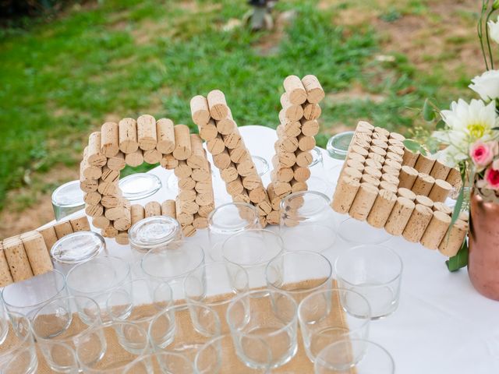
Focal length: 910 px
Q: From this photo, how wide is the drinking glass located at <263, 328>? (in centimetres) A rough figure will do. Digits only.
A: 6
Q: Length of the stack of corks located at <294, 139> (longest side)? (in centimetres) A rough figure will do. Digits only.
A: 17
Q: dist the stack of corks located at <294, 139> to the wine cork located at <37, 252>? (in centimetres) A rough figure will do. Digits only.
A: 31
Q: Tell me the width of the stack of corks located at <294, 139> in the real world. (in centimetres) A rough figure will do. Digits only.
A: 4
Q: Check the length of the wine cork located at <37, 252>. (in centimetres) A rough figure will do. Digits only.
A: 5
